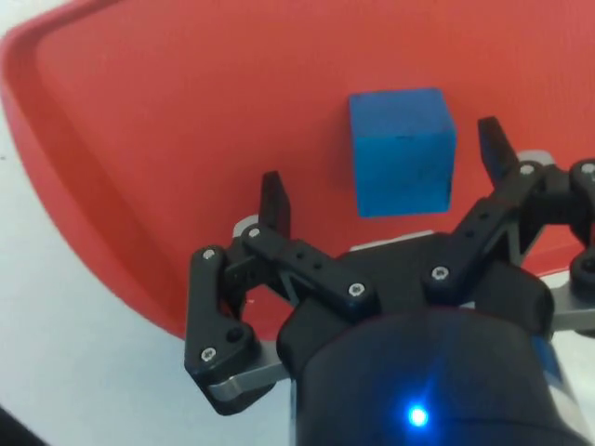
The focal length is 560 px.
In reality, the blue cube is 0.045 m wide.
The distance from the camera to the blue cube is 0.256 m.
